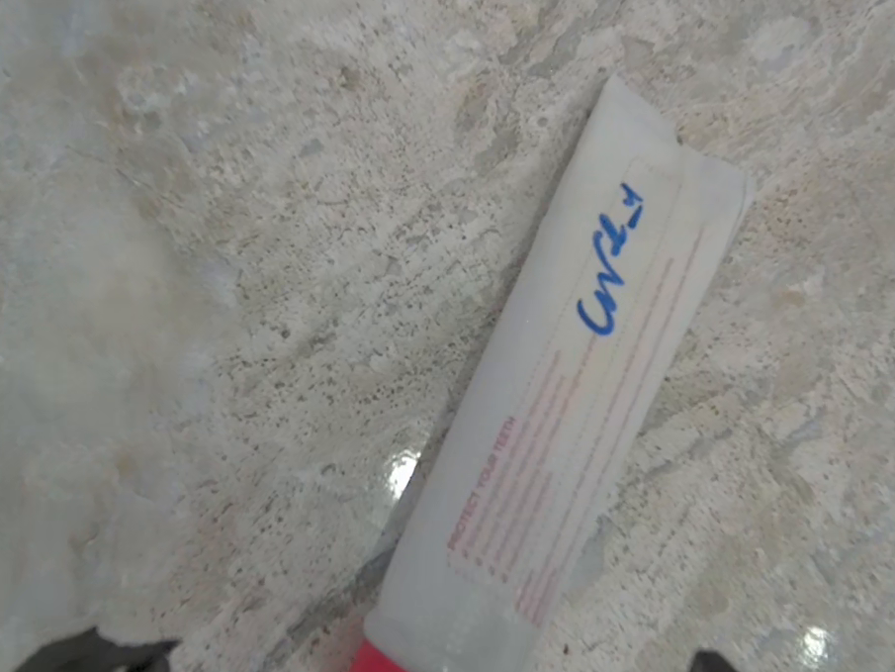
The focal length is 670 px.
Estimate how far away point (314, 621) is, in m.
0.139
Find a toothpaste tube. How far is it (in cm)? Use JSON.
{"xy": [577, 396], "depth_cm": 13.8}
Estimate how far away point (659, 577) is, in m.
0.154
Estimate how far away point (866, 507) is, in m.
0.166
